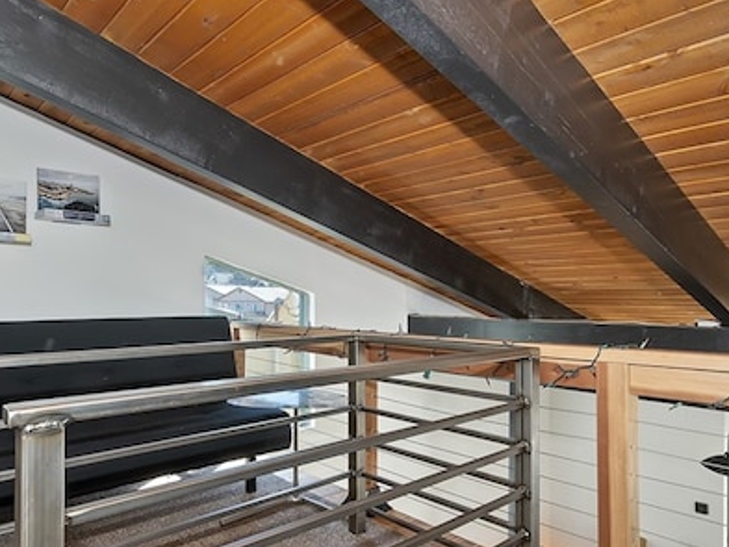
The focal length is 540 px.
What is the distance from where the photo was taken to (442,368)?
55.2 inches

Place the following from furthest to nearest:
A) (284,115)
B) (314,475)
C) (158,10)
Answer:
(314,475)
(284,115)
(158,10)

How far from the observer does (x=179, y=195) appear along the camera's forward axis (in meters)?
3.24

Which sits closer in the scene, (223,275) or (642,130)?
(642,130)

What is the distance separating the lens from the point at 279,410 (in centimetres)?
255

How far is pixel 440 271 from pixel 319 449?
264 centimetres

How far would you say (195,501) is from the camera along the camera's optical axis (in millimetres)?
2291

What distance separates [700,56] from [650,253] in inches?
42.8

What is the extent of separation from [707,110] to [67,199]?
289 cm

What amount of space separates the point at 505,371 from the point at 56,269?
2.32 metres

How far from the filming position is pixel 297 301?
3982 millimetres

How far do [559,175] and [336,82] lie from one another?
3.13ft

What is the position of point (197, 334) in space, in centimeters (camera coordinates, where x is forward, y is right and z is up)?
(283, -89, -33)

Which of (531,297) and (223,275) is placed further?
(531,297)

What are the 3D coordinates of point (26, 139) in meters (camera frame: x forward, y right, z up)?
(2.71, -1.71, 0.67)

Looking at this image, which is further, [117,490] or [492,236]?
[492,236]

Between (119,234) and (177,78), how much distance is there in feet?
3.38

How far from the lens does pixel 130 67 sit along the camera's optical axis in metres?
2.26

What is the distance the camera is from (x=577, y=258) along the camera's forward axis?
357 cm

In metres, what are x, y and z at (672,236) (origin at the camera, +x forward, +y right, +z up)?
(2.58, 1.40, 0.16)

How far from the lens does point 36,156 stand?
2.73m

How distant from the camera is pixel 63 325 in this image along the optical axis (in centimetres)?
245

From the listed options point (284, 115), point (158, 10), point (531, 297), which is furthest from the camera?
point (531, 297)
